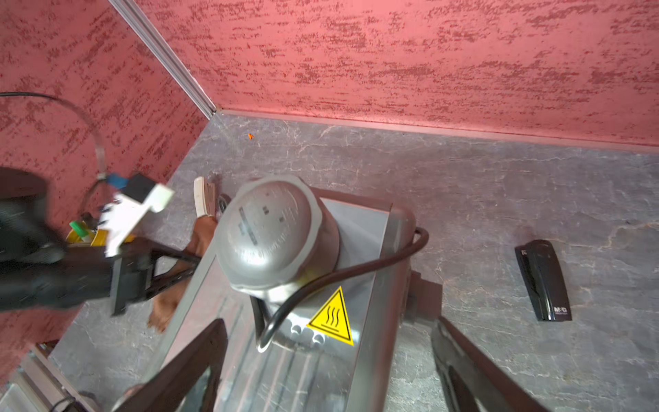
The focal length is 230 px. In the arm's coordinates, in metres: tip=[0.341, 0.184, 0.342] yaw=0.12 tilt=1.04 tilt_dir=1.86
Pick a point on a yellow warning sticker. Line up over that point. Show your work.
Yellow warning sticker: pixel (330, 322)
Where the gripper would land: (351, 341)
Error right in the image ≈ -0.013 m
Error up in the image ≈ 0.011 m
Image right, in the arm's axes = (cos(yaw), sin(yaw)) = (cos(0.12), sin(0.12)) = (0.993, 0.120)
Image up, in the arm's axes = (-sin(yaw), cos(yaw)) = (-0.120, 0.993)
Move = error right × image right + error up × image up = -0.013 × (0.993, 0.120) + 0.011 × (-0.120, 0.993) = (-0.014, 0.009) m
Goal = tip + move = (0.341, 0.184) + (-0.014, 0.009) = (0.327, 0.193) m
Length of the move = √((-0.014)² + 0.009²) = 0.017 m
Lined up before the move (within 0.02 m)? 0.017 < 0.02, so yes
